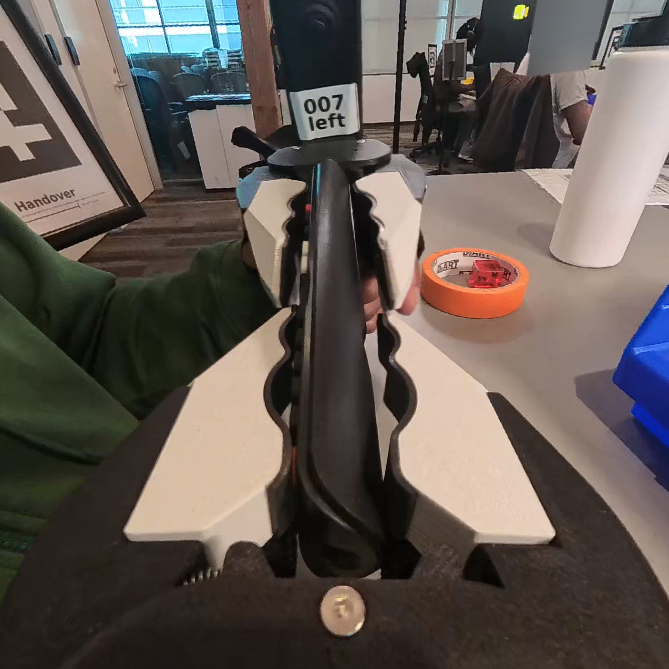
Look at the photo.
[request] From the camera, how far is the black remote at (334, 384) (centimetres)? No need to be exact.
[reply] 9 centimetres.
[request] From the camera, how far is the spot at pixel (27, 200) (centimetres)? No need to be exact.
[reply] 50 centimetres.
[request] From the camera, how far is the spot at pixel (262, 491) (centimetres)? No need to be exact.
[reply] 7 centimetres.
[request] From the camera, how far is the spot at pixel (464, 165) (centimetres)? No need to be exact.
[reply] 395 centimetres.
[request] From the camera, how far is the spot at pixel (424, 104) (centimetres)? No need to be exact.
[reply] 409 centimetres.
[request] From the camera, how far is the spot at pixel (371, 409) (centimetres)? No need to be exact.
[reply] 10 centimetres.
